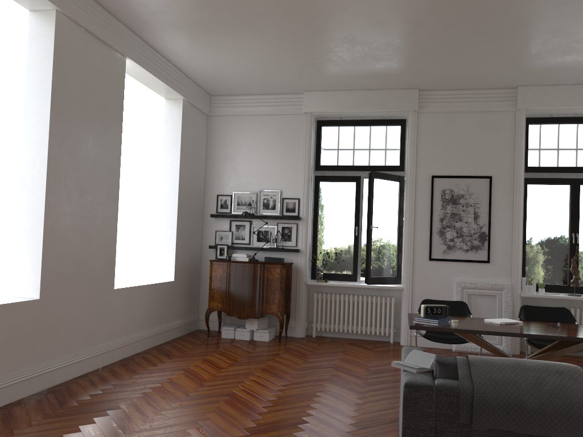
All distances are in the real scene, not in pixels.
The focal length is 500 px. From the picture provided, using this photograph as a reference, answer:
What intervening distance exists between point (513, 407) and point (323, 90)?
612 cm

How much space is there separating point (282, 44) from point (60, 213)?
11.0 ft

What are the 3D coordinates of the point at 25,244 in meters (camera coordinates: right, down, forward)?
(-2.54, 0.14, 4.81)

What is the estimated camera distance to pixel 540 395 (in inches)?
119

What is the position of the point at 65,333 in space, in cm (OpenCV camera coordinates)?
(-230, 106, 514)

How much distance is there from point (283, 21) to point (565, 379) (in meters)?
4.54

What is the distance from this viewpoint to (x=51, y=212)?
4876 mm

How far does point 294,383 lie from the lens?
17.7 ft

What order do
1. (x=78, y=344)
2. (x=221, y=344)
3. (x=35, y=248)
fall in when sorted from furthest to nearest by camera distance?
(x=221, y=344) → (x=78, y=344) → (x=35, y=248)

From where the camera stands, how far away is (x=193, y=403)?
462 centimetres

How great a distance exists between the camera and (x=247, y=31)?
19.6 ft

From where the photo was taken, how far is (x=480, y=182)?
25.3 feet

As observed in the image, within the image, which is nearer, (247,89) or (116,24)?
(116,24)

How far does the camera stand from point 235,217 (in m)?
8.32

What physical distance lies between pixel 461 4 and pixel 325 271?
4.61 meters

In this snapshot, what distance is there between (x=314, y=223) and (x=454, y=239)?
224 cm

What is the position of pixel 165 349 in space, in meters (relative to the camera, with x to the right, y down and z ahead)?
(-1.71, 1.63, 6.89)

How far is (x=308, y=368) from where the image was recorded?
612 cm

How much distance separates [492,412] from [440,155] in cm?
544

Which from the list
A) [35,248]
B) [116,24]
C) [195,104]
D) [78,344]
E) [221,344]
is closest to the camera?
[35,248]

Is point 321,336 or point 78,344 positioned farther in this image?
point 321,336

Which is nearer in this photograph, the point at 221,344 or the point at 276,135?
the point at 221,344

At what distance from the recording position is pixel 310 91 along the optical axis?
8170 millimetres
